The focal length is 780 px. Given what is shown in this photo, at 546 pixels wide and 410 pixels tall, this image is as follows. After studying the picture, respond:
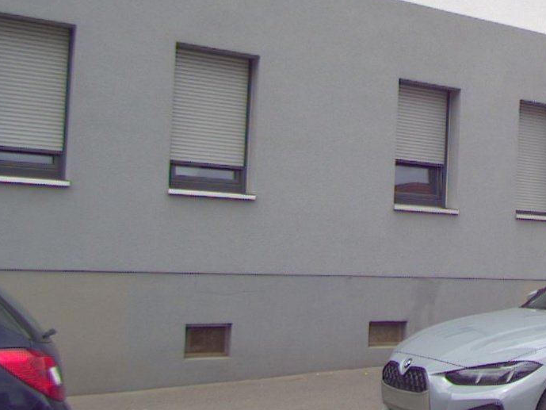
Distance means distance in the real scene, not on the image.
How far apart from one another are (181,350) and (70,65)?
2.90m

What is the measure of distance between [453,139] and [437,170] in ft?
1.48

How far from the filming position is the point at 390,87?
9.20 m

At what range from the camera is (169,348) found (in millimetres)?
8353

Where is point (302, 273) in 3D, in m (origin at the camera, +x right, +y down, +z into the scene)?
(0.34, 0.73, 8.85)

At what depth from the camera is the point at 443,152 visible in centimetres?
969

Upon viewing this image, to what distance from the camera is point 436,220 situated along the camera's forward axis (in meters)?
9.36

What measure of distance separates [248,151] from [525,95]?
3837 mm

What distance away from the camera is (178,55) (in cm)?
876

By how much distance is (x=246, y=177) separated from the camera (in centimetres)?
874

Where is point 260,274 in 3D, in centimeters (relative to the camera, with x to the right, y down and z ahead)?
(-11, 73, 873)

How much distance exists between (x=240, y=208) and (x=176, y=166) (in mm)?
823

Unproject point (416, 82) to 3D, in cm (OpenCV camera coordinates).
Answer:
(177, -147, 965)

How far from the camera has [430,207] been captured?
938 cm

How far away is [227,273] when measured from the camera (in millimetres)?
8594

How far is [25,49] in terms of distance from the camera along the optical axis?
27.2 ft
